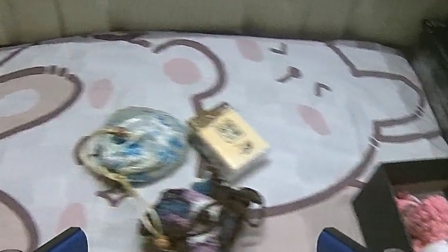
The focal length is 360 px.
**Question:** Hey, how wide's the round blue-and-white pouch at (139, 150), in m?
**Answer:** Around 0.090m, I'd say.

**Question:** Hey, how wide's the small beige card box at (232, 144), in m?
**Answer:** Around 0.079m, I'd say.

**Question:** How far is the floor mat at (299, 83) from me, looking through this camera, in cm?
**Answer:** Maybe 47.2cm.

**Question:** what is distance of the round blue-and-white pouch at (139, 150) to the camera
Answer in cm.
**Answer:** I'd estimate 35.2cm.

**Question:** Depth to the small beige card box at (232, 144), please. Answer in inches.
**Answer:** Estimated at 14.6in.

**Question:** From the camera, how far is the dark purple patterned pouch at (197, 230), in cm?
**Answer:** It's 28.6cm away.

